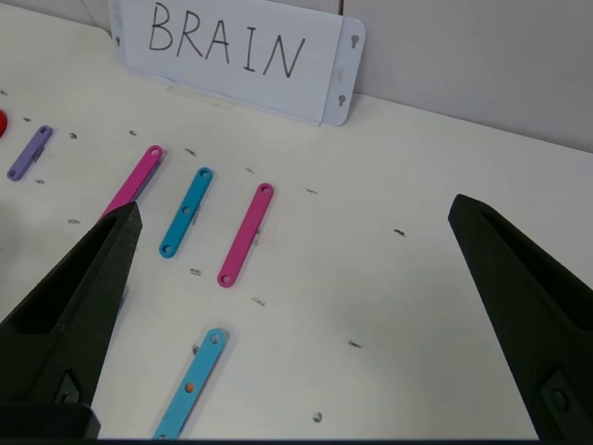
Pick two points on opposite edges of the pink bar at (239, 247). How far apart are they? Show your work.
Real size ~ 12.8 cm
Opposite edges: (223, 286), (268, 184)
Apparent size = sqrt((268 - 223)**2 + (286 - 184)**2) = 111 px
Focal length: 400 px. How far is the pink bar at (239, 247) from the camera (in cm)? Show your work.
Distance from the camera = focal length * real size / apparent size = 400 * 12.8 / 111 = 46.1 cm
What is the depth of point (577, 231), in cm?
40.5
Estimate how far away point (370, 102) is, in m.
0.50
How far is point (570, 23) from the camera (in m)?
0.34
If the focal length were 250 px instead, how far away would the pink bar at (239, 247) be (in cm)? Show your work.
Distance from the camera = focal length * real size / apparent size = 250 * 12.8 / 111 = 28.8 cm
